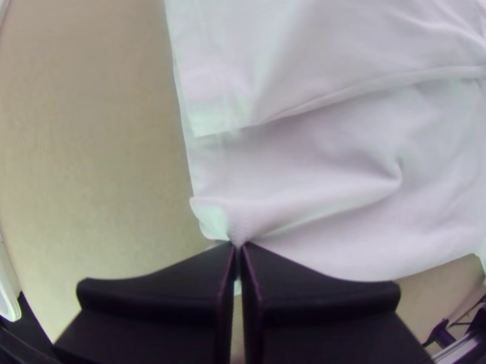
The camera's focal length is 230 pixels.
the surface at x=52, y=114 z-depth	5.6 in
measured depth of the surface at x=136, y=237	6.4 in
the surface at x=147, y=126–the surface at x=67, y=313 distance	8.8 in
